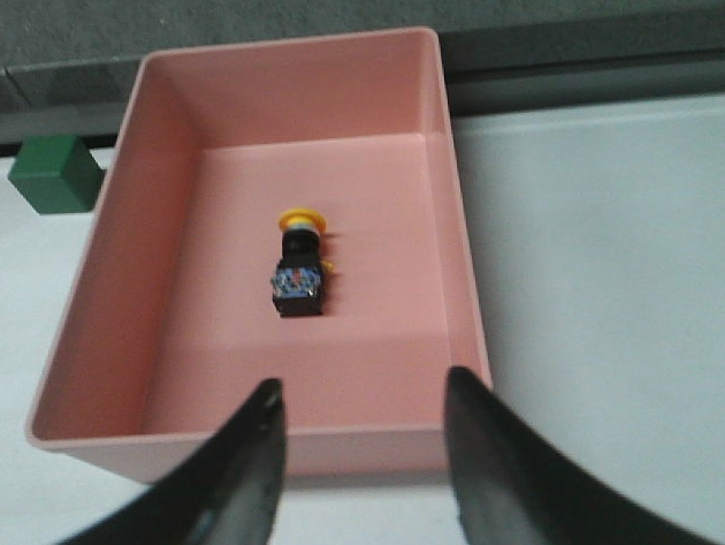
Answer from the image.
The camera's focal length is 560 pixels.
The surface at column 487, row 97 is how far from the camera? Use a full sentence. In this image, the depth of the surface at column 487, row 97 is roughly 20.6 inches.
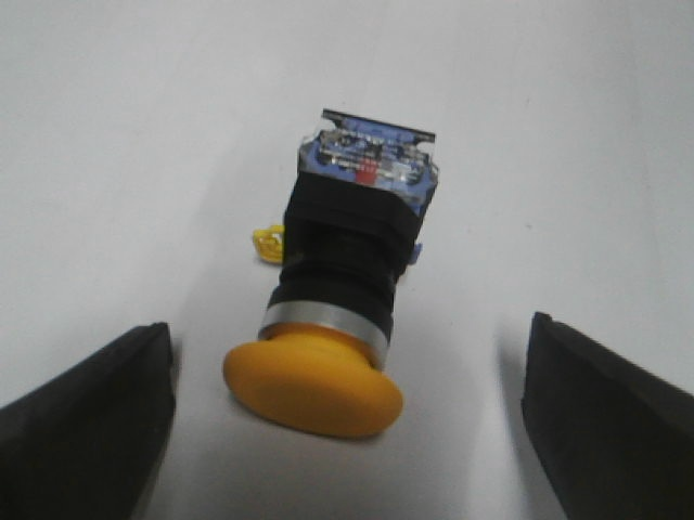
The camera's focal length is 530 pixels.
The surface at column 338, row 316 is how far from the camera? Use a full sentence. In this image, the depth of the surface at column 338, row 316 is roughly 3.7 inches.
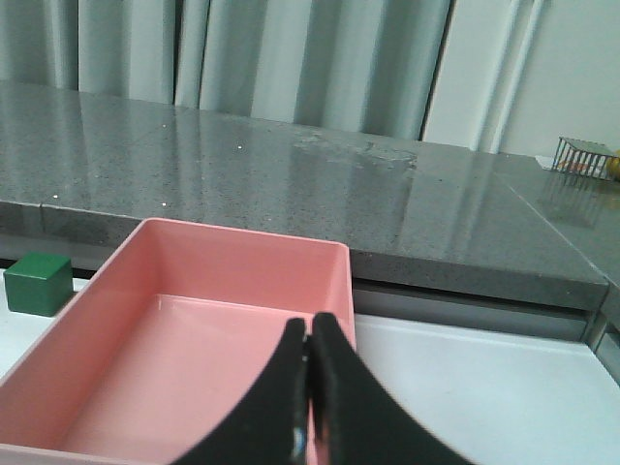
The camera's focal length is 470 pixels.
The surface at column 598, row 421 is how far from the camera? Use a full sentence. In this image, the depth of the surface at column 598, row 421 is roughly 19.3 inches.
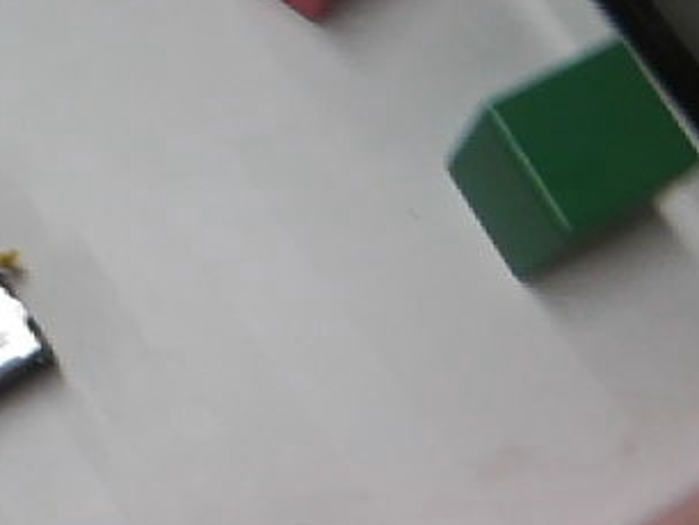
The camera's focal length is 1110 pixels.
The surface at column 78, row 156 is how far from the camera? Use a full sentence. In this image, the depth of the surface at column 78, row 156 is roughly 13.9 inches.
